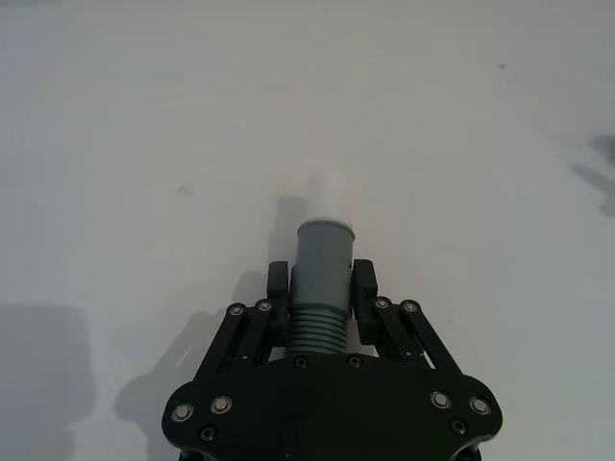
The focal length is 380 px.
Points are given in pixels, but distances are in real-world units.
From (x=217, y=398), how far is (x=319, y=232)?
82 millimetres

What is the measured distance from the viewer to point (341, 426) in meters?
0.096

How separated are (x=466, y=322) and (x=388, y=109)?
0.441ft

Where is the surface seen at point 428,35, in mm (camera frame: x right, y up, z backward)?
(91, 147, -280)

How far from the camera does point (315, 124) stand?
223 millimetres

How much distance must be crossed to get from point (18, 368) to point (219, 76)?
185 mm

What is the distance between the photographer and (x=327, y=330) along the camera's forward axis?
14.8 cm

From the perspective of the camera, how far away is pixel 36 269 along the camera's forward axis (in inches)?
6.66

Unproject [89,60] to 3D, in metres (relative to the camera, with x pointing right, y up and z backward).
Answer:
(-0.139, 0.109, -0.239)

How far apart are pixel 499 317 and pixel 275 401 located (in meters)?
0.121

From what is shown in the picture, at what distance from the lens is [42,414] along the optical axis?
0.142 meters

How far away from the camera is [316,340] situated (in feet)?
0.479

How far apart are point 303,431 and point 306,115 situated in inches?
7.01

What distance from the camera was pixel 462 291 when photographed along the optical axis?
179mm

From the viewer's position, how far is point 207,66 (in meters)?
0.239

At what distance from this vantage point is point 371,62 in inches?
10.02

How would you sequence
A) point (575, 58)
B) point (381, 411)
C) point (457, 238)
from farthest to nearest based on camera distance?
point (575, 58), point (457, 238), point (381, 411)

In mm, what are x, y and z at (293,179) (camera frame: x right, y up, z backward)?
(-7, 28, -206)

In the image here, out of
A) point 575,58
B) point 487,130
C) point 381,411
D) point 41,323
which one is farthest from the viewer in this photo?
point 575,58

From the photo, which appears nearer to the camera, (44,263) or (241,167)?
(44,263)

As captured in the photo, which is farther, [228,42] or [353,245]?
[228,42]

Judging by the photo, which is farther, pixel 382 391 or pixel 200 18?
pixel 200 18

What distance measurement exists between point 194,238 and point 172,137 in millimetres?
66
